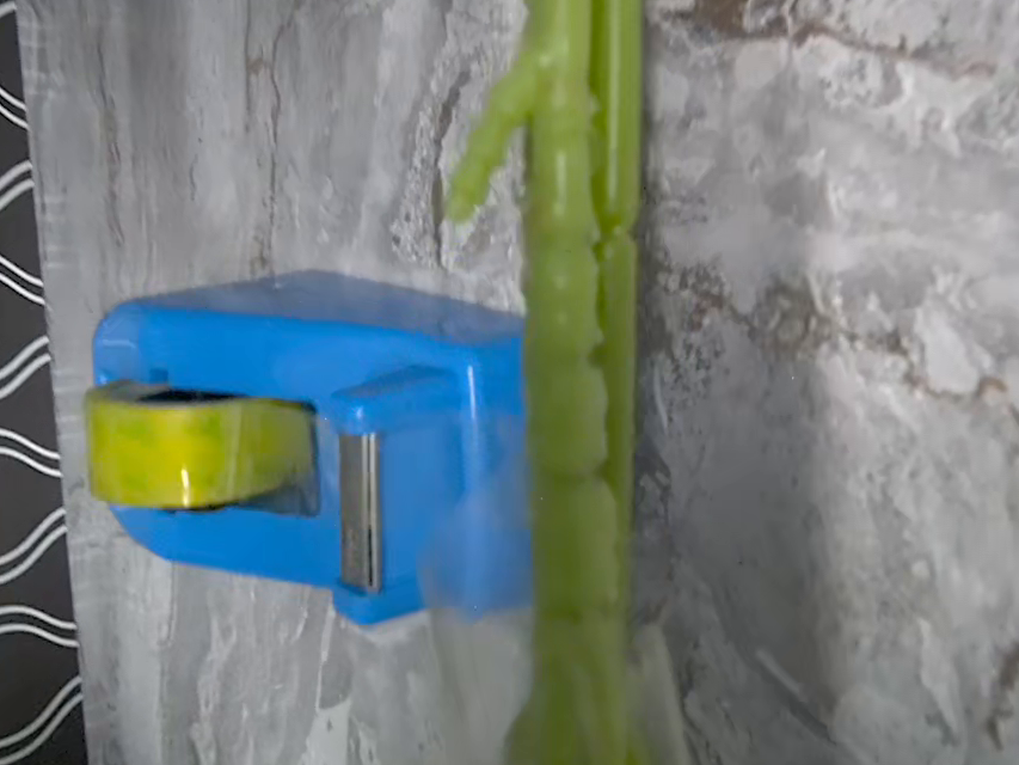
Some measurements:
[INFO] true width of the yellowish tape roll at 180,448: 2 centimeters
[INFO] sensor-to-yellowish tape roll at 180,448 distance: 14 centimeters
[INFO] the yellowish tape roll at 180,448 overall length: 4 centimeters
